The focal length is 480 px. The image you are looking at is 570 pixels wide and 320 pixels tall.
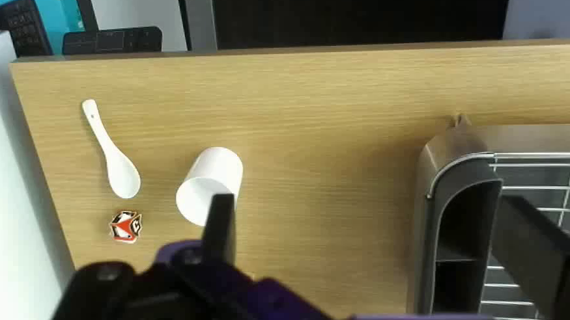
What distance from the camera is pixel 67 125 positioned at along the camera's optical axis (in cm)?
62.3

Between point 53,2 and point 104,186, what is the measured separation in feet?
0.955

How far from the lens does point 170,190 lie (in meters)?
0.666

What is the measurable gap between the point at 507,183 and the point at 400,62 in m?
0.194

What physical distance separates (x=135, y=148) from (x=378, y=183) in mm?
326

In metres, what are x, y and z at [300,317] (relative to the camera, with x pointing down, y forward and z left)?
(0.029, 0.088, -0.003)

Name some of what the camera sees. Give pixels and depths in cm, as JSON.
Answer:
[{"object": "mug", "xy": [223, 167], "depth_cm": 58.5}, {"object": "plate dryer", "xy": [458, 139], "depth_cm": 50.9}, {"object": "white spoon", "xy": [113, 154], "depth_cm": 63.3}]

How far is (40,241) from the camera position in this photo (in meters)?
0.786

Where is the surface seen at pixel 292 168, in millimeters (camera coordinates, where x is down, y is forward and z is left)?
(12, 633, -9)

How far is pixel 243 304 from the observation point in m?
0.091

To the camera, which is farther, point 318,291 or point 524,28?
point 524,28

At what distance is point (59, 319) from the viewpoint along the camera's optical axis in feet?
0.305

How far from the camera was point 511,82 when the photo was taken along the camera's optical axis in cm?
55.6

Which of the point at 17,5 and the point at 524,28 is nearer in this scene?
the point at 17,5

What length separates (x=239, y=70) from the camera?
1.869 feet

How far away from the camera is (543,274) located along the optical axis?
133 mm

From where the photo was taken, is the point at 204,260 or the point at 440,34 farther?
the point at 440,34

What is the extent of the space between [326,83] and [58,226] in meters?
0.567
